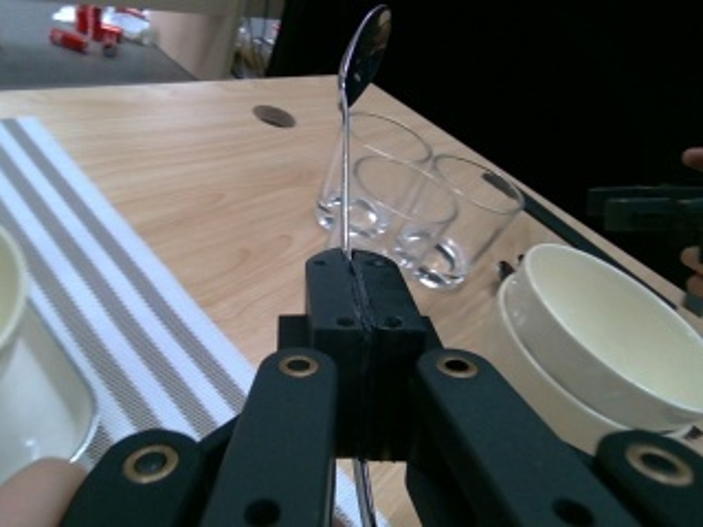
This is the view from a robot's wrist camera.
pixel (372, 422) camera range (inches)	3.3
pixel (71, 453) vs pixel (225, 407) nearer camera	pixel (71, 453)
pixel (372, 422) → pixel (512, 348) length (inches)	8.1
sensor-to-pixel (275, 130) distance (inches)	19.5
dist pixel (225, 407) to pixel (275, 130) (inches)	13.1
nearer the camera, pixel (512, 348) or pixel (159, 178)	pixel (512, 348)
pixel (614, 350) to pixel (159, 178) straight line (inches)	13.7
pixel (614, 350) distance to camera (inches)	13.0
